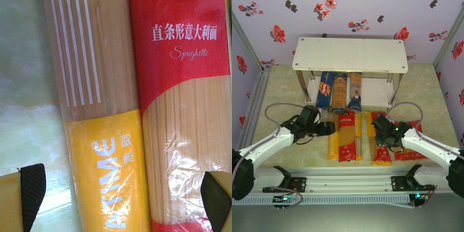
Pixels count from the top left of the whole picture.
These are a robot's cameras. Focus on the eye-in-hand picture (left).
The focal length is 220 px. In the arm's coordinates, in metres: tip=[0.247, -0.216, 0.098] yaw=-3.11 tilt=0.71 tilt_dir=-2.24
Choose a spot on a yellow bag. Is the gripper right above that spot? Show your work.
Yellow bag: pixel (104, 150)
Spot straight below the gripper: (79, 143)
Offset right in the image ~ 0.016 m
Offset up in the image ~ -0.005 m
Image right, in the arm's axes = (cos(yaw), sin(yaw)) = (cos(-3.11), sin(-3.11)) = (-1.000, -0.032)
Image up, in the arm's axes = (-sin(yaw), cos(yaw)) = (0.032, -1.000)
Move = offset right * image right + offset up * image up = 0.016 * (-1.000, -0.032) + (-0.005) * (0.032, -1.000) = (-0.016, 0.004) m
Goal = tip + move = (0.247, -0.216) + (-0.016, 0.004) = (0.231, -0.212) m
Length of the move = sqrt((-0.016)**2 + 0.004**2) = 0.016 m
Lined up (within 0.02 m)? 0.016 < 0.02, so yes
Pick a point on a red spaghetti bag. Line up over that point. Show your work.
Red spaghetti bag: pixel (186, 95)
Spot straight below the gripper: (79, 143)
Offset right in the image ~ 0.075 m
Offset up in the image ~ 0.036 m
Image right, in the arm's axes = (cos(yaw), sin(yaw)) = (cos(-3.11), sin(-3.11)) = (-1.000, -0.032)
Image up, in the arm's axes = (-sin(yaw), cos(yaw)) = (0.032, -1.000)
Move = offset right * image right + offset up * image up = 0.075 * (-1.000, -0.032) + 0.036 * (0.032, -1.000) = (-0.074, -0.038) m
Goal = tip + move = (0.247, -0.216) + (-0.074, -0.038) = (0.173, -0.254) m
Length of the move = sqrt((-0.074)**2 + (-0.038)**2) = 0.083 m
Already lined up (within 0.02 m)? 0.083 >= 0.02, so no
